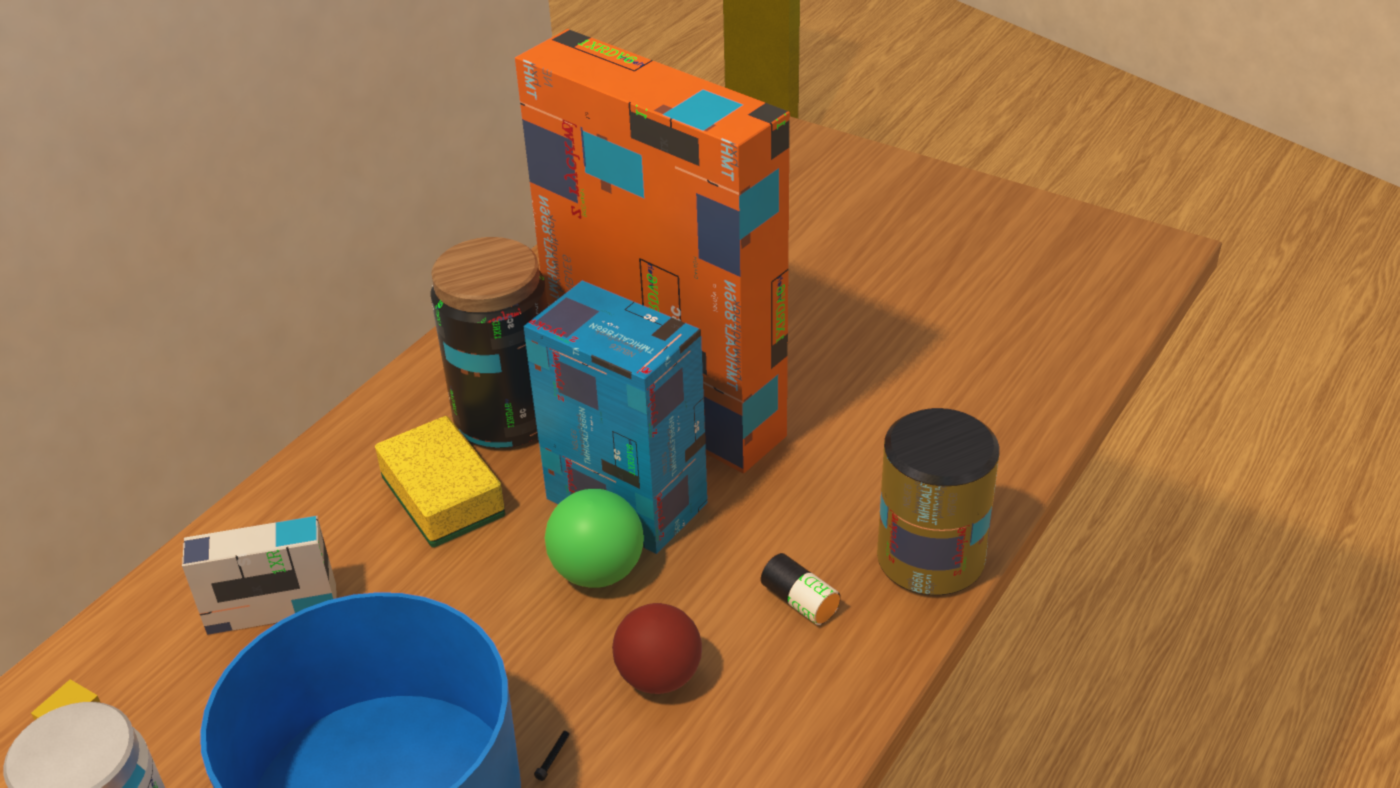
how far away is the jar at [488, 337] from the camera in this shot
A: 108 centimeters B: 184 centimeters
A
how far away is the battery at [800, 588] from the camera in this shot
A: 406 centimeters B: 202 centimeters C: 100 centimeters D: 50 centimeters
C
how far away is the box at [668, 215] from the camera in this shot
A: 102 centimeters B: 33 centimeters C: 58 centimeters
A
how far away is the ball at [657, 648] from the camera in this shot
A: 93 centimeters B: 202 centimeters C: 954 centimeters D: 439 centimeters
A
how far away is the surface at [331, 447] from the camera in this shot
A: 56 centimeters B: 116 centimeters
B
how far away is the surface at [1017, 419] from the camera in this shot
A: 392 centimeters B: 213 centimeters C: 116 centimeters
C
